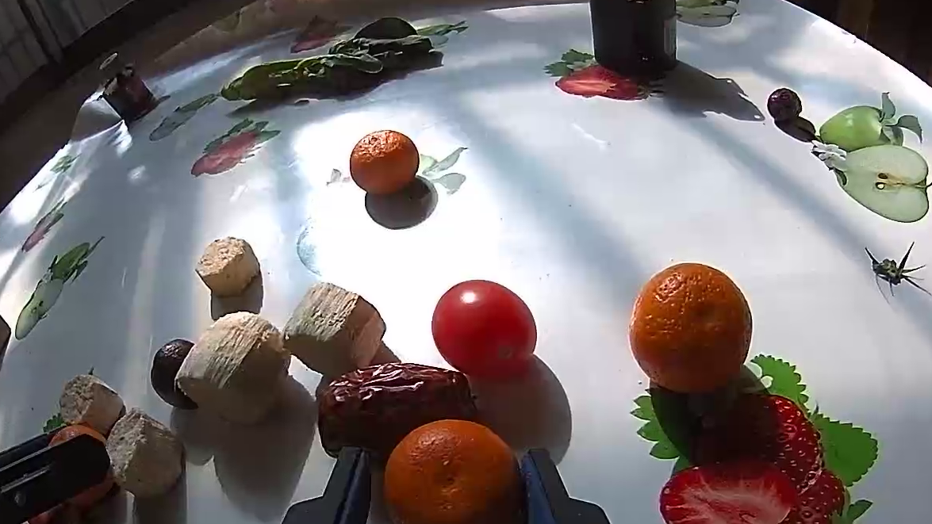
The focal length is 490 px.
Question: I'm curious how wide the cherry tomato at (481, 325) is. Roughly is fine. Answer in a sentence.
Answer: The cherry tomato at (481, 325) measures 0.03 m across.

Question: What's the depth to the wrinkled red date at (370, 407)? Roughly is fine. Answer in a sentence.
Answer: The camera sees the wrinkled red date at (370, 407) at a depth of 0.13 m.

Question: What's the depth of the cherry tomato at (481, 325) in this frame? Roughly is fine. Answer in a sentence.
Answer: The estimated depth of the cherry tomato at (481, 325) from the camera is 0.13 m.

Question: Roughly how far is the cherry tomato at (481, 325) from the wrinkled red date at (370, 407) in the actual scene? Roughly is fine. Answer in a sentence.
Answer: Going straight from the cherry tomato at (481, 325) to the wrinkled red date at (370, 407) covers 0.04 m.

